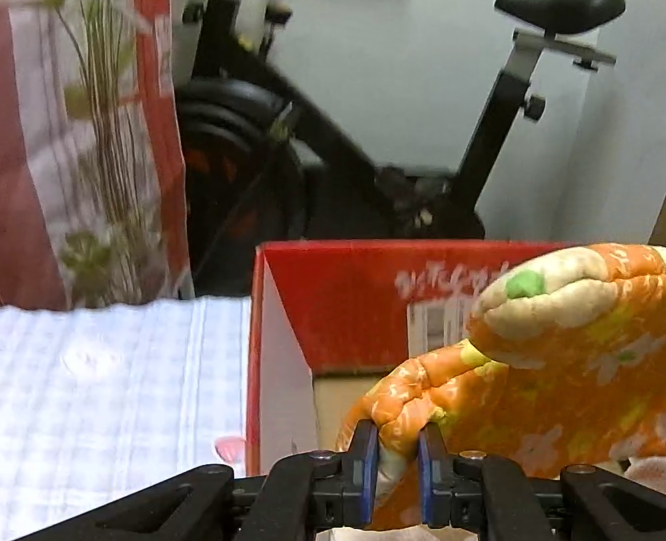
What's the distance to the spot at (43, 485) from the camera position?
0.304 metres.
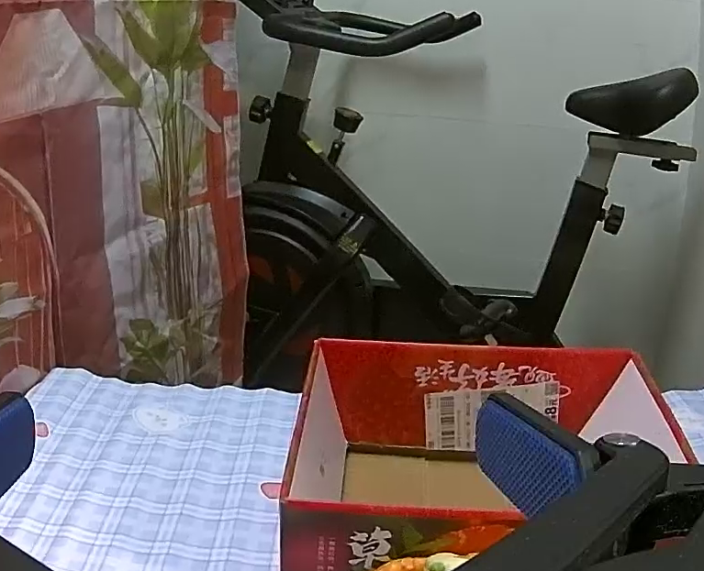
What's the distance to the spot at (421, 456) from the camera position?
0.663 metres.
